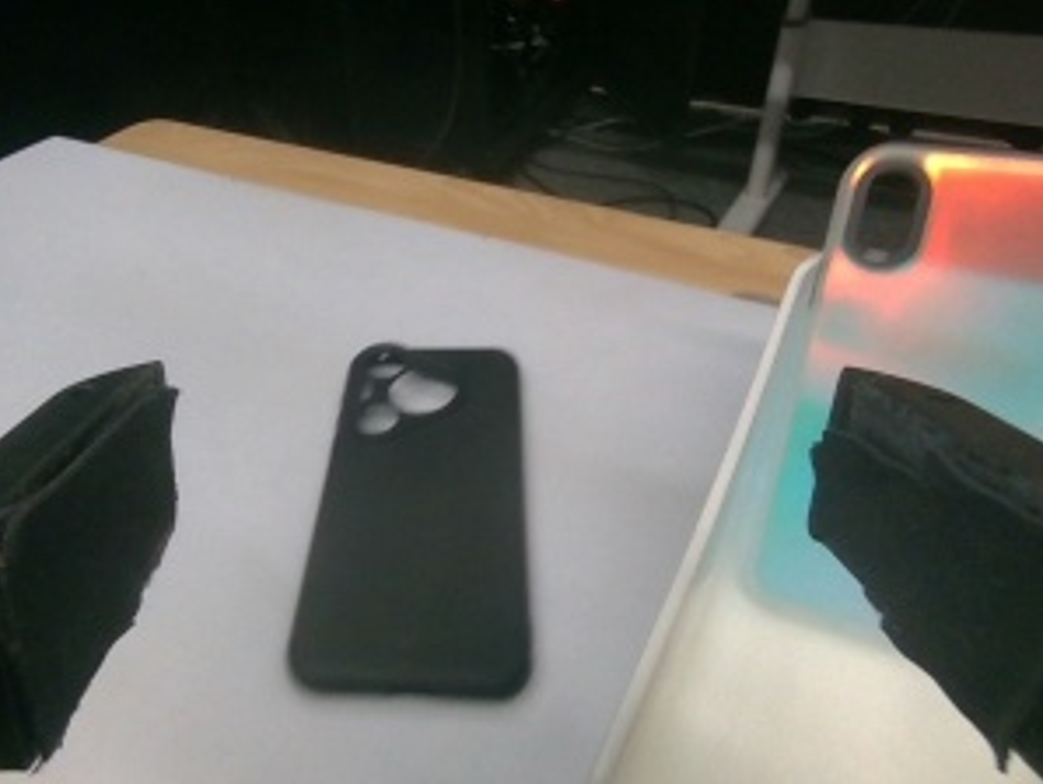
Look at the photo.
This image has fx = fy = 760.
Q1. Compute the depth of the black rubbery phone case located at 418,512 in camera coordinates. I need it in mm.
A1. 279 millimetres

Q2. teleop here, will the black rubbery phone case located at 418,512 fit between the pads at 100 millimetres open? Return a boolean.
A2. True

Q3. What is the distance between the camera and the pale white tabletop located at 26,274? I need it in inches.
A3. 17.9 inches

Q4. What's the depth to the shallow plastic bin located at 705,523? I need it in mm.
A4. 163 millimetres

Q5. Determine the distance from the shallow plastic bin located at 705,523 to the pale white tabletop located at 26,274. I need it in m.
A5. 0.423 metres

